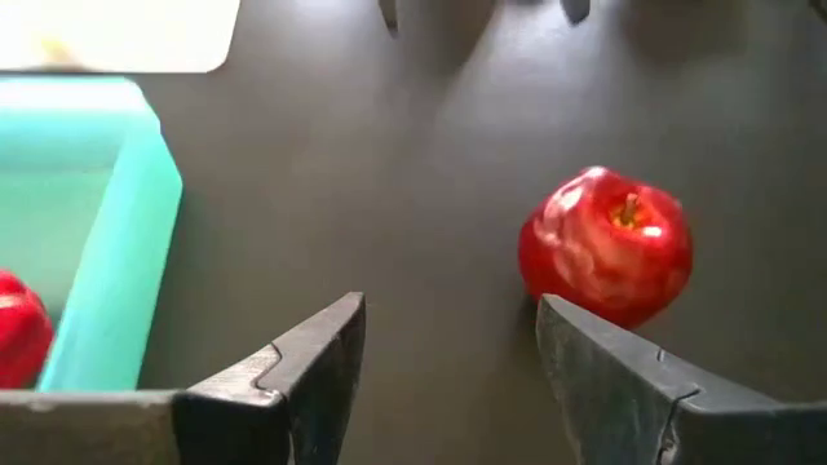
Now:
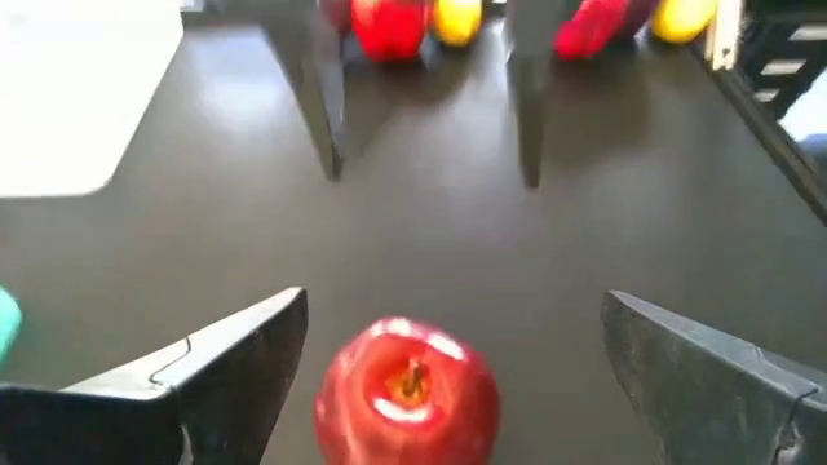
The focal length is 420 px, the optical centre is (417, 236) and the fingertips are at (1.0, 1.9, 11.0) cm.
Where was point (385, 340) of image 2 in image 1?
[604, 179]
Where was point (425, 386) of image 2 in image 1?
[639, 218]
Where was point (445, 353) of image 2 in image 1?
[653, 193]
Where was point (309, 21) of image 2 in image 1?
out of view
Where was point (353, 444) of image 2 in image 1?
[579, 257]
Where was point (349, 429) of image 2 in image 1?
[577, 247]
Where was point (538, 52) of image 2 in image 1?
out of view
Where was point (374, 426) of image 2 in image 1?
[604, 243]
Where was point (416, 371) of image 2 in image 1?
[633, 203]
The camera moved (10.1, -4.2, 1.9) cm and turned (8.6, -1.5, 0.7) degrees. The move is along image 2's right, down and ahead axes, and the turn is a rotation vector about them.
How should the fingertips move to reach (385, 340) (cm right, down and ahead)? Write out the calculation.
Same point in image 1: (604, 179)
Lens distortion: small
Without the rotation = (604, 179) rotated by (-8.6, 1.5, -0.7) degrees = (615, 240)
Parallax in x = 615 - 385 = 230 px
Pixels from centre = 615 - 417 = 198 px
Depth = (focal length * move right - pixels from centre * move ahead) / parallax = (420 * 10.1 - 198 * 1.9) / 230 = (4242 - 376.2) / 230 = 3865.8 / 230 = 16.8 cm
Right of the camera = (x - centre x) * depth / focal length = (385 - 417) * 16.8 / 420 = -1.3 cm
Down from the camera = (y - centre y) * depth / focal length = (340 - 236) * 16.8 / 420 = 4.2 cm
From the fingertips = (right, down, depth) - fingertips = (-1.3, 4.2, 16.8) - (1.0, 1.9, 11.0) = (-2.3, 2.3, 5.8) cm
Between the fingers? no
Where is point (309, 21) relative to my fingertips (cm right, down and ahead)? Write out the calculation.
Same point in image 1: out of view, so can't triangulate
Estimated depth: about 16.1 cm
Right of the camera = (x - centre x) * depth / focal length = (309 - 417) * 16.1 / 420 = -4.1 cm
Down from the camera = (y - centre y) * depth / focal length = (21 - 236) * 16.1 / 420 = -8.2 cm
From the fingertips = (right, down, depth) - fingertips = (-4.1, -8.2, 16.1) - (1.0, 1.9, 11.0) = (-5.1, -10.1, 5.1) cm
Between the fingers? no
